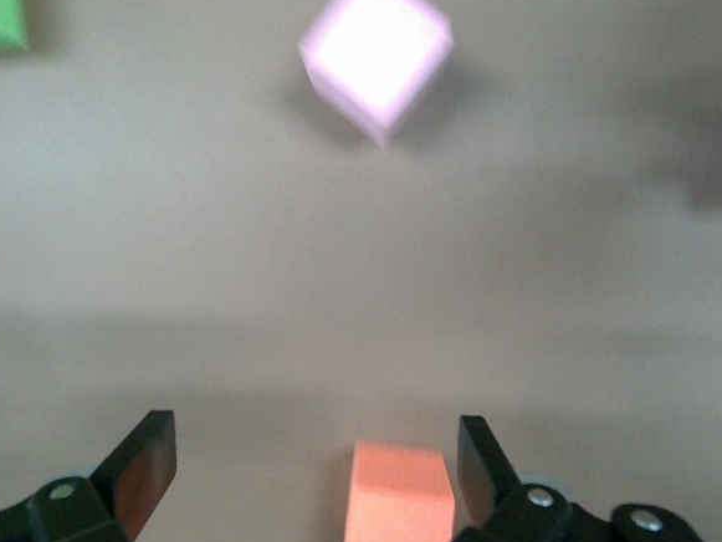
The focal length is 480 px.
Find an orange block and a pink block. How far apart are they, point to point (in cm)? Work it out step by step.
Orange block: at (400, 492), depth ≈ 26.8 cm
Pink block: at (377, 45), depth ≈ 26.0 cm
Gap across the image ≈ 24.7 cm
Depth gap = 26.8 − 26.0 = 0.8 cm
Total distance = √(gap across the image² + depth gap²) = √(24.7² + 0.8²) = 24.7 cm
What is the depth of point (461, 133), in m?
0.319
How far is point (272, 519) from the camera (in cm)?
33.4
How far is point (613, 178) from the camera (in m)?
0.316
